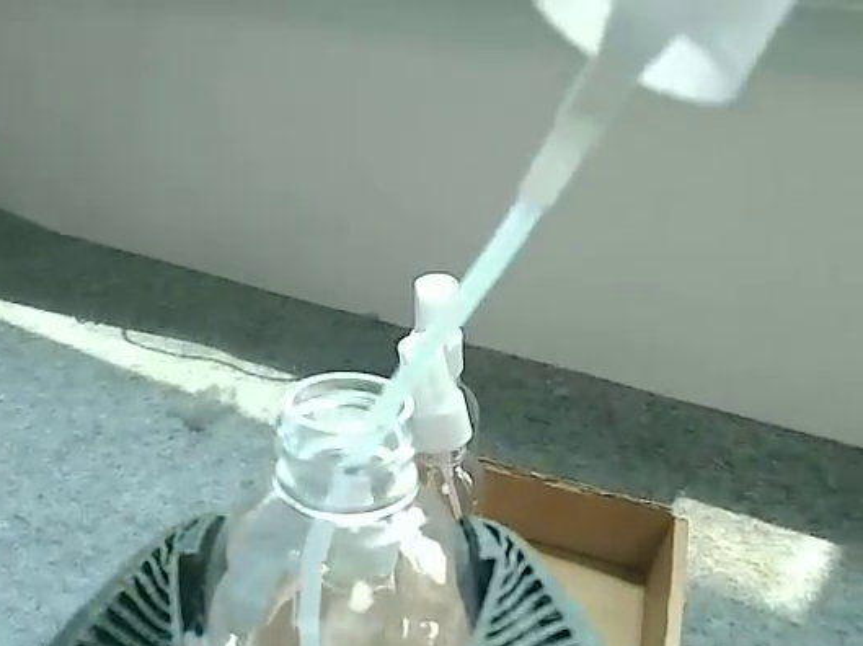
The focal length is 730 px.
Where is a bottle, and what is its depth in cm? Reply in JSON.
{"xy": [341, 596], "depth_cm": 10.3}
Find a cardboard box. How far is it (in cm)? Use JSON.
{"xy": [614, 547], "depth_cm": 35.9}
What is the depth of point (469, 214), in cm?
49.4
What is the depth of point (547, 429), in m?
0.46
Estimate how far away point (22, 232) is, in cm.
68.3
